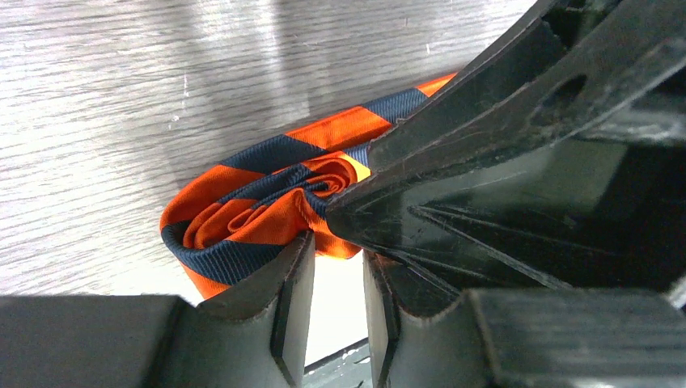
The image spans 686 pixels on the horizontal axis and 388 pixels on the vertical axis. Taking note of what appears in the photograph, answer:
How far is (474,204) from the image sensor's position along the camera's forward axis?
7.9cm

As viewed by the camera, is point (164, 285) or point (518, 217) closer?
point (518, 217)

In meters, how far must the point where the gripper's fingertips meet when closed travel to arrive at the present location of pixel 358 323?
0.098

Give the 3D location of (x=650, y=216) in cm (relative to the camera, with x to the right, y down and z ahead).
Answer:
(5.4, 0.3, 6.0)

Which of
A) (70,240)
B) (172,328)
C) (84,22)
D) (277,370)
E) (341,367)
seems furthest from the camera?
(341,367)

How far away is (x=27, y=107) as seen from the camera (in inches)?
4.03

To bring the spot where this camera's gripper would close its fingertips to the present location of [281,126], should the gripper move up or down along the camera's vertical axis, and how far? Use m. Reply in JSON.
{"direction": "up", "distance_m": 0.046}

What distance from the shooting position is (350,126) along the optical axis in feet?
0.486

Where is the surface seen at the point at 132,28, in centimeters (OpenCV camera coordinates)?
(-6.4, -5.1, 10.5)

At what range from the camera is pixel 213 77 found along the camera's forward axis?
0.121 metres

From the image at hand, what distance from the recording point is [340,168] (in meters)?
0.147

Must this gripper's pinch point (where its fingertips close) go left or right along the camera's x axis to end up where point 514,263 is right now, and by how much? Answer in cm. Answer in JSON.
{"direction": "right", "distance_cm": 4.0}

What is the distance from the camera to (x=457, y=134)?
2.95 inches

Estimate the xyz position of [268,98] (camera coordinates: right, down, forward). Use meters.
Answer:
(-0.028, -0.037, 0.132)

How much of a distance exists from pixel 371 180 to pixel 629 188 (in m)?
0.054

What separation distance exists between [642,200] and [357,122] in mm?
104

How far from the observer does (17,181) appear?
10.9cm

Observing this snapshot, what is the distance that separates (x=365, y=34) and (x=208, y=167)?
0.265 ft

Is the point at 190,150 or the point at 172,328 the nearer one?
the point at 172,328

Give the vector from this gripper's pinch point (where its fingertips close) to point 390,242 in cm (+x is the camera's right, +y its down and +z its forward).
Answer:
(1.6, -0.5, -4.8)

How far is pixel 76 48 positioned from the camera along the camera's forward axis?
0.332ft

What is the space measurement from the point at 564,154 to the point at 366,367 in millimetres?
228

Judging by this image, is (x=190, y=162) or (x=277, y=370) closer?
(x=277, y=370)

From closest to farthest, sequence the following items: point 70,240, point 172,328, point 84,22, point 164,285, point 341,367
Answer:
point 172,328 < point 84,22 < point 70,240 < point 164,285 < point 341,367

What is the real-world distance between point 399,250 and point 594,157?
0.178 feet

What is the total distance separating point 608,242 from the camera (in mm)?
69
